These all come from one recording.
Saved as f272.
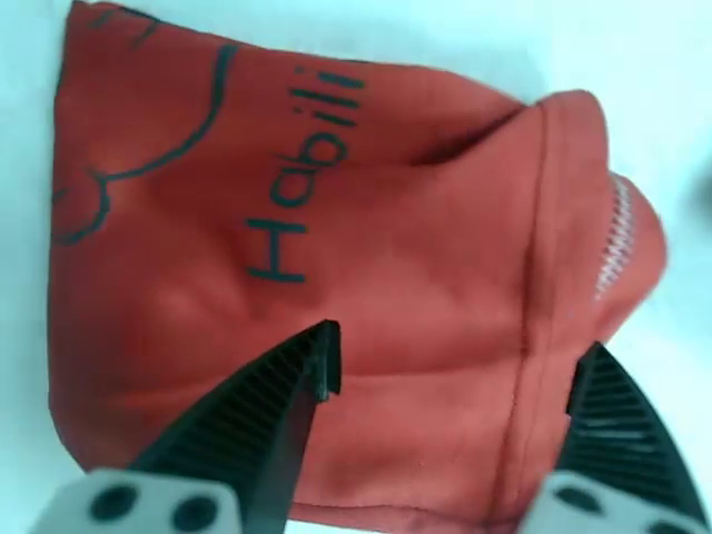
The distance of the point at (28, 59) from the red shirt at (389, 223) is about 126 mm.
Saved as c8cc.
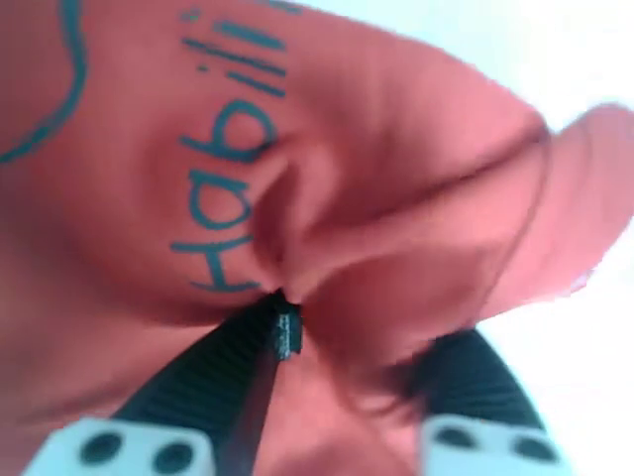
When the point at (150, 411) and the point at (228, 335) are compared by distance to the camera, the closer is the point at (150, 411).
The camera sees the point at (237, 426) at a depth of 83 mm.
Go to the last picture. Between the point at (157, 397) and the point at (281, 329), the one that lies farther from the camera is the point at (281, 329).
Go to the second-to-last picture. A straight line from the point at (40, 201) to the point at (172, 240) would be 55 mm long.
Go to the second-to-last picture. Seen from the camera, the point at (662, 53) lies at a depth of 146 mm.
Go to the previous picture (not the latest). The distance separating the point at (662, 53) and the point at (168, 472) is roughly 165 mm.
